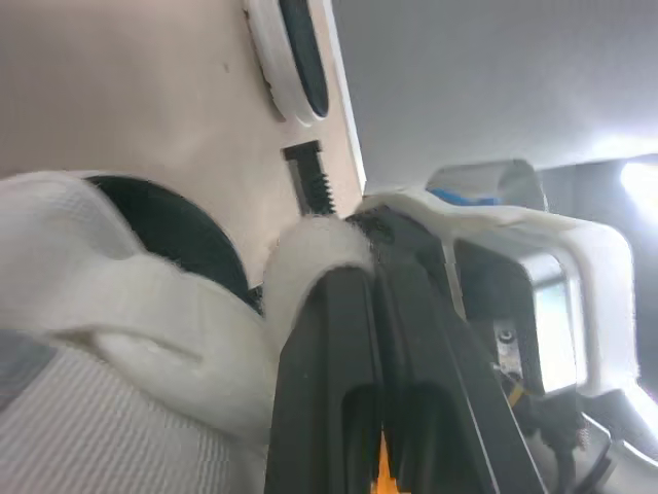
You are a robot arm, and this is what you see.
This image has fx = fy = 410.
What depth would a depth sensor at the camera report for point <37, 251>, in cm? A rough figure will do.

7 centimeters

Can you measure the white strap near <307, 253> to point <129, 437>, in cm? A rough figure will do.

5 centimeters

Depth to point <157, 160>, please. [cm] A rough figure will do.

15 centimeters

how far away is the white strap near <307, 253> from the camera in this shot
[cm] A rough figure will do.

9 centimeters

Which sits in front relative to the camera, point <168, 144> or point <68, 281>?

point <68, 281>

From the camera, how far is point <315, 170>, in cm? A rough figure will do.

14 centimeters

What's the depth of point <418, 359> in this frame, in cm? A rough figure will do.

6 centimeters

